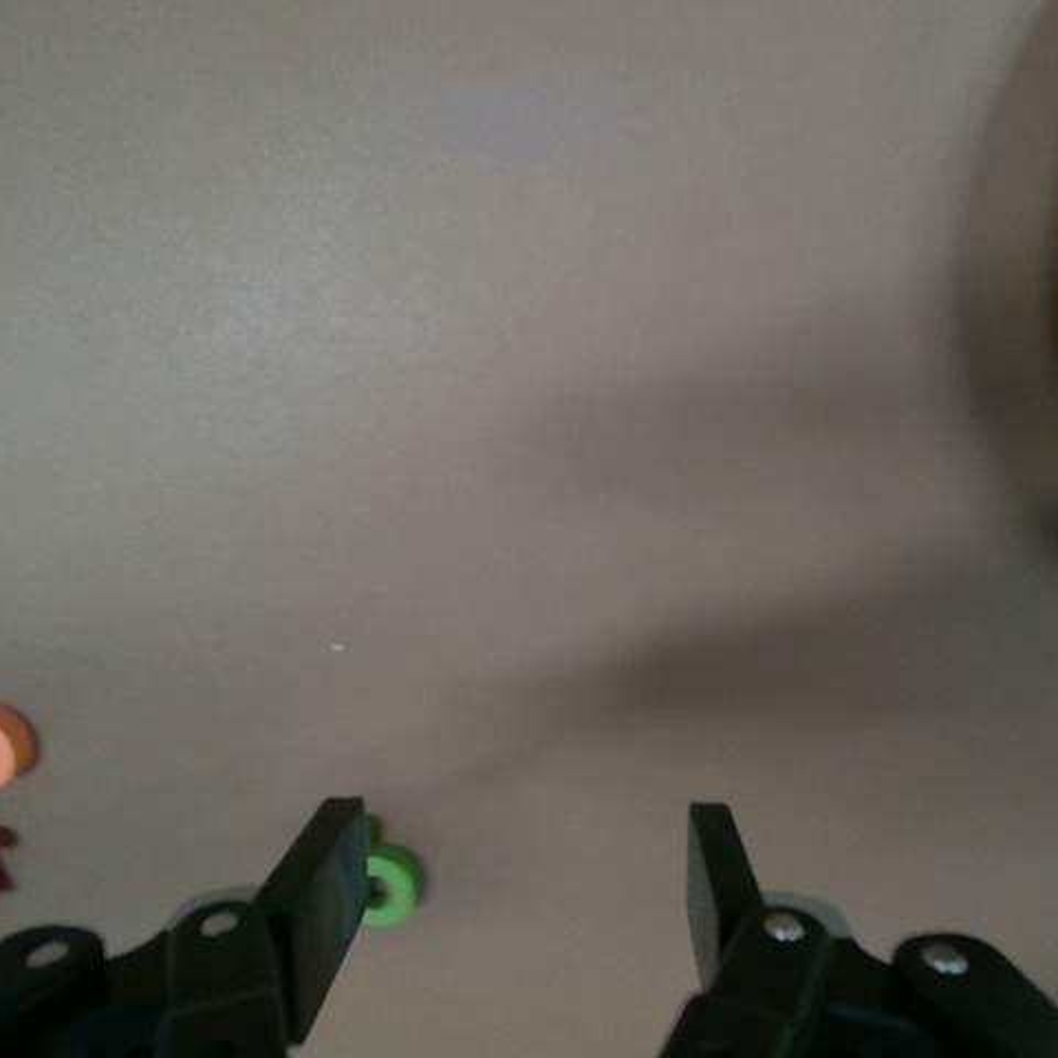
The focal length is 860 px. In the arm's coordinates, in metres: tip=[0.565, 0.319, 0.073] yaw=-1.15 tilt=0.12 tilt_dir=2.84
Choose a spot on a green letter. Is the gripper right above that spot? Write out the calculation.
Green letter: pixel (391, 887)
Where the gripper would land: (568, 687)
Offset right in the picture ≈ -0.054 m
Offset up in the picture ≈ -0.065 m
Picture right, in the arm's axes = (cos(yaw), sin(yaw)) = (cos(-1.15), sin(-1.15)) = (0.408, -0.913)
Picture up, in the arm's axes = (-sin(yaw), cos(yaw)) = (0.913, 0.408)
Move = offset right × picture right + offset up × picture up = -0.054 × (0.408, -0.913) + (-0.065) × (0.913, 0.408) = (-0.081, 0.023) m
New position = tip + move = (0.565, 0.319) + (-0.081, 0.023) = (0.484, 0.342) m
Length of the move = √((-0.081)² + 0.023²) = 0.084 m
Lined up (within 0.02 m)? 0.084 ≥ 0.02, so no
